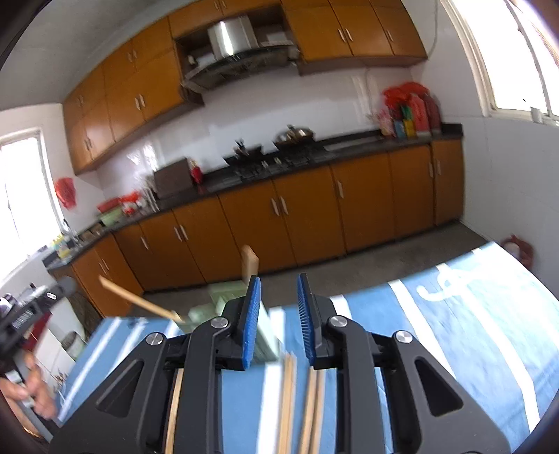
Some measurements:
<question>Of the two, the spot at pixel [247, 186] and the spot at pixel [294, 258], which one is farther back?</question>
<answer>Measured from the camera, the farther of the spot at pixel [247, 186] and the spot at pixel [294, 258] is the spot at pixel [294, 258].</answer>
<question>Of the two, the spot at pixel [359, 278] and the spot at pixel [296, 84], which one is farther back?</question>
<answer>Measured from the camera, the farther of the spot at pixel [359, 278] and the spot at pixel [296, 84] is the spot at pixel [296, 84].</answer>
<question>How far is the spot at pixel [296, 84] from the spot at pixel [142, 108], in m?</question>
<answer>As the crow flies, the spot at pixel [296, 84] to the spot at pixel [142, 108] is 1.36 m.</answer>
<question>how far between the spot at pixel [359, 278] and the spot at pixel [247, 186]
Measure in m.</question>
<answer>Measured point to point, the spot at pixel [359, 278] and the spot at pixel [247, 186] are 0.98 m apart.</answer>
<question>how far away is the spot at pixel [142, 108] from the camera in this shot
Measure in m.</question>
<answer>The spot at pixel [142, 108] appears at a camera distance of 1.35 m.</answer>
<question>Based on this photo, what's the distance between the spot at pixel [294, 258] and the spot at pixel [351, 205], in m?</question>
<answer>The spot at pixel [351, 205] lies at a distance from the spot at pixel [294, 258] of about 0.58 m.</answer>
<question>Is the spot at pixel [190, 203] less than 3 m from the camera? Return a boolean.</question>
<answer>true</answer>
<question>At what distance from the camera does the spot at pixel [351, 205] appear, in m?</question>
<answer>The distance between the lens and the spot at pixel [351, 205] is 1.44 m.</answer>
